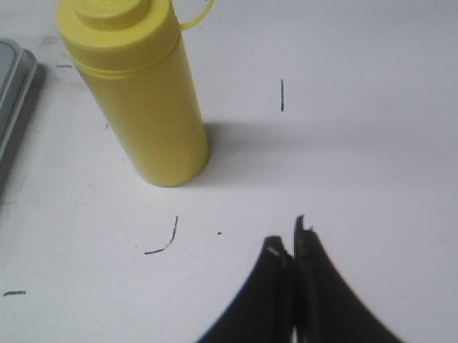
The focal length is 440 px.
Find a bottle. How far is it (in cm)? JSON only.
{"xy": [120, 29], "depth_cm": 23.3}
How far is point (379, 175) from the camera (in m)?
0.38
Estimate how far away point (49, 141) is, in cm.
38.6
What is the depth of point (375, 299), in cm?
32.6
